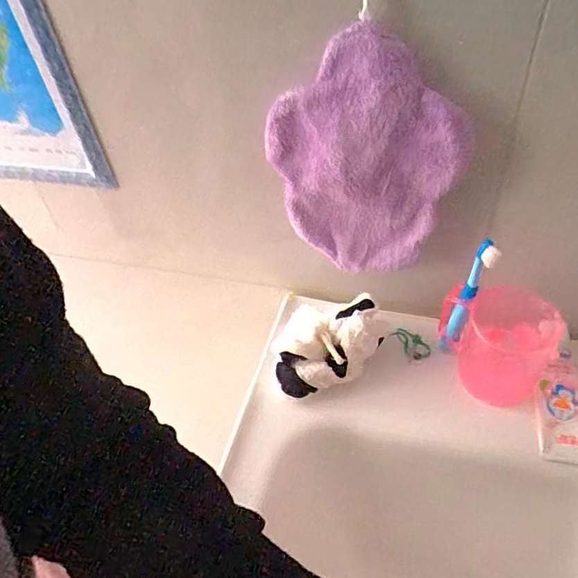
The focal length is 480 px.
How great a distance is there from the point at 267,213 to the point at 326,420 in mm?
210

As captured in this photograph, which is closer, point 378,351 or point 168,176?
point 378,351

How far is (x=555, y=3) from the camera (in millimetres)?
258

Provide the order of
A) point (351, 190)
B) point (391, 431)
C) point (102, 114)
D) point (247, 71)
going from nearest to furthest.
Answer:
point (247, 71) < point (351, 190) < point (391, 431) < point (102, 114)

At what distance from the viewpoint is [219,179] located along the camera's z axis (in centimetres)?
49.2

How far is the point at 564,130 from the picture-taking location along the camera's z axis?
35.6 centimetres

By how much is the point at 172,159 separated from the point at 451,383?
0.363 meters

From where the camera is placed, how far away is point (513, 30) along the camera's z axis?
0.273 m

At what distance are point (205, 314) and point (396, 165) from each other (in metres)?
0.338

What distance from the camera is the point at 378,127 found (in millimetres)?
359

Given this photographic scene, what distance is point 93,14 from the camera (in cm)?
43.0

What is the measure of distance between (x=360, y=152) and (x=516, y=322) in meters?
0.216

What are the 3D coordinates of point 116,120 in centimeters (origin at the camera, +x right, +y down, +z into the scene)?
(-18.3, -17.8, 50.9)

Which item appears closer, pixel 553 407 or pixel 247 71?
pixel 247 71

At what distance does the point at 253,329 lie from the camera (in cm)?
60.9

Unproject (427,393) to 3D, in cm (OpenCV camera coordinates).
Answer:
(13.3, 10.0, 46.1)

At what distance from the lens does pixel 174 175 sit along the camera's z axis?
20.62 inches

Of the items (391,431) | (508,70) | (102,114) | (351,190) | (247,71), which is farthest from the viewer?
(102,114)

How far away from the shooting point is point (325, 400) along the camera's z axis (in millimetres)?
459

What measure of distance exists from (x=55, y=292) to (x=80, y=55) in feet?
1.123

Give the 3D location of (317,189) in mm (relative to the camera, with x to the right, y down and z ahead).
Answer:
(24, -87, 419)

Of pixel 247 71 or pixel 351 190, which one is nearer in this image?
pixel 247 71

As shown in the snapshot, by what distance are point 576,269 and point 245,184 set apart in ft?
1.061
